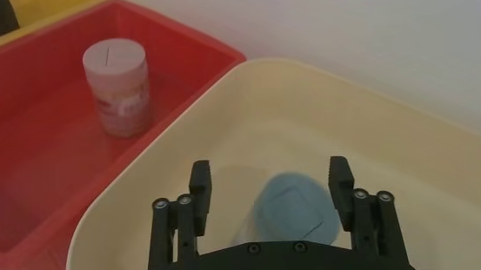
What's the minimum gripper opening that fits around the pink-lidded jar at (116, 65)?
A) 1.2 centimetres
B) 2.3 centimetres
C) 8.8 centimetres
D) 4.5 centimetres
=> D
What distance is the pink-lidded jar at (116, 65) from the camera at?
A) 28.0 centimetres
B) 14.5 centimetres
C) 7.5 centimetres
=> A
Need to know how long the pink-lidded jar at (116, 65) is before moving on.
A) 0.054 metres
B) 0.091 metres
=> B
